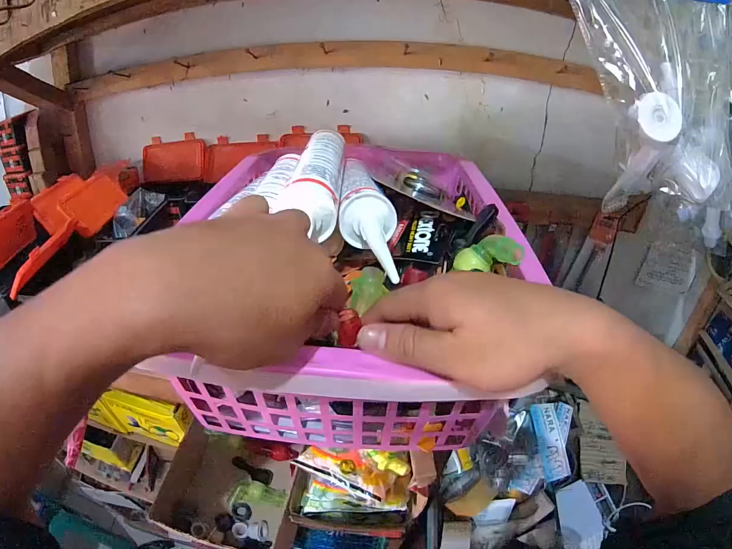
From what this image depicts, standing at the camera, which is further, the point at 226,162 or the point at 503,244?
the point at 226,162

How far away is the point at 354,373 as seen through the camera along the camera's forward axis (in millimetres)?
181

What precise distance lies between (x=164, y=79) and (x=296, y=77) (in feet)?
0.819

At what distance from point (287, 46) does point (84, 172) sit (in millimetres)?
529

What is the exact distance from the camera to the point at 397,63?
1.688 feet

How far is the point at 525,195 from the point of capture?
2.222 ft

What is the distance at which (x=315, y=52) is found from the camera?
492mm

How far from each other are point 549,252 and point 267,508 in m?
0.679

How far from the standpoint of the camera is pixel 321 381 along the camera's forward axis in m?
0.181

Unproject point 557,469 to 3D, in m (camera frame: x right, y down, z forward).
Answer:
(0.339, 0.345, 0.518)

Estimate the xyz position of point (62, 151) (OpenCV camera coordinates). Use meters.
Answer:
(-0.643, -0.252, 0.554)

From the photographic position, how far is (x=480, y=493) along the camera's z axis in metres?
0.537

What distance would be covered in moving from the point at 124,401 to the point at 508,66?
2.645ft

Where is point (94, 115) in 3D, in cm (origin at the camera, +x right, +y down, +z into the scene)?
(-55.7, -32.2, 55.7)

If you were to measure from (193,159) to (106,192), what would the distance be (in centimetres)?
18.4

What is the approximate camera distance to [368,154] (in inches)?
20.05

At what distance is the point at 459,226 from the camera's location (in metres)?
0.364

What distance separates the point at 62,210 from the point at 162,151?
0.267 metres

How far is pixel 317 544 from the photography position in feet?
1.869
